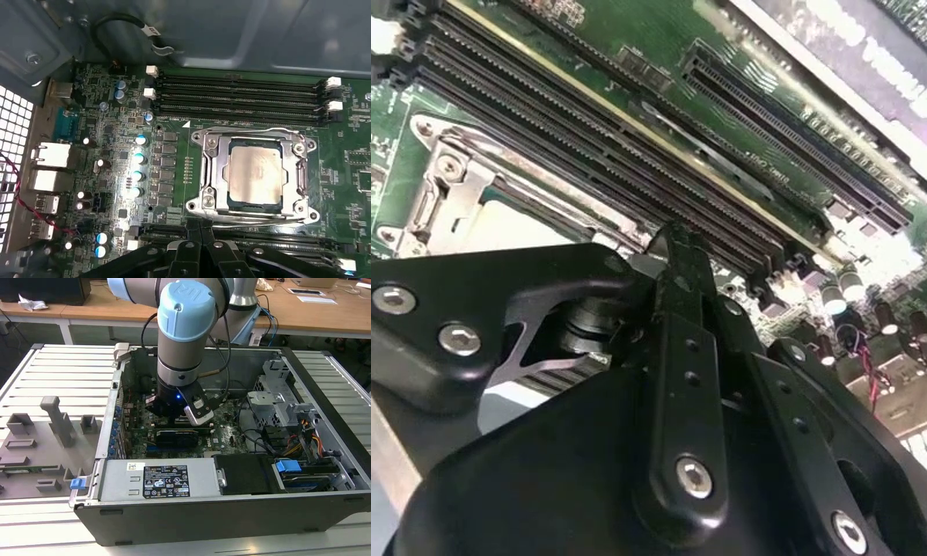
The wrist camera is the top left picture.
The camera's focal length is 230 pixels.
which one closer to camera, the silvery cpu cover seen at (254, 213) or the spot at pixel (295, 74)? the silvery cpu cover seen at (254, 213)
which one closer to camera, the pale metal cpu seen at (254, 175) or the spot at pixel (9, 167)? the spot at pixel (9, 167)
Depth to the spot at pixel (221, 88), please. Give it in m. 0.197m
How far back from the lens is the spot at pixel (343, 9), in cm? 13.2cm
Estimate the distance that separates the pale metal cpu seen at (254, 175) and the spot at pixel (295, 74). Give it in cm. 9.9cm
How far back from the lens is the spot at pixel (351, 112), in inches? 7.6in
